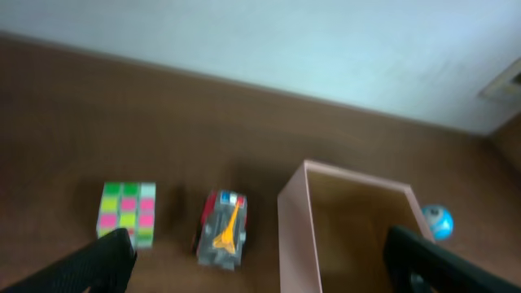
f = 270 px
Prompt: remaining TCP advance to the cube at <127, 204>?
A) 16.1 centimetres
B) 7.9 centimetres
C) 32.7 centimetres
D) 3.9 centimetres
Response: A

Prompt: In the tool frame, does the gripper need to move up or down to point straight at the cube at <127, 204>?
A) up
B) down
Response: B

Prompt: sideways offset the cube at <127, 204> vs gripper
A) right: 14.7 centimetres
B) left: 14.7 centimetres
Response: B

